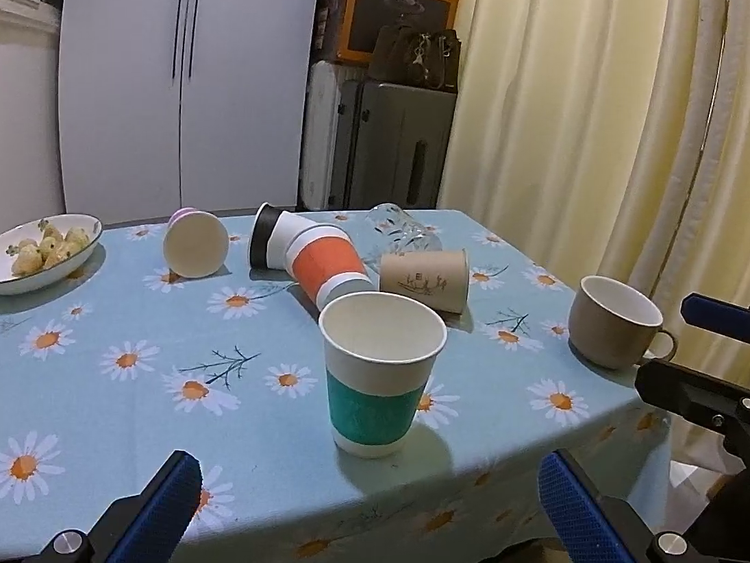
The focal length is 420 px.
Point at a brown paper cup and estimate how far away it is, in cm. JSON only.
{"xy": [429, 276], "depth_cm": 41.2}
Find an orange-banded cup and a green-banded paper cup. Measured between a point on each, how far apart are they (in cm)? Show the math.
Orange-banded cup: at (322, 260), depth ≈ 39.2 cm
Green-banded paper cup: at (383, 341), depth ≈ 27.7 cm
Gap across the image ≈ 9.2 cm
Depth gap = 39.2 − 27.7 = 11.5 cm
Total distance = √(gap across the image² + depth gap²) = √(9.2² + 11.5²) = 14.7 cm
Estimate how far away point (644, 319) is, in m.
0.391
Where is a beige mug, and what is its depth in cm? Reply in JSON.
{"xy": [616, 322], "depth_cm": 36.0}
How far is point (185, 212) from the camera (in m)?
0.418
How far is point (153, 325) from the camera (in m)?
0.365
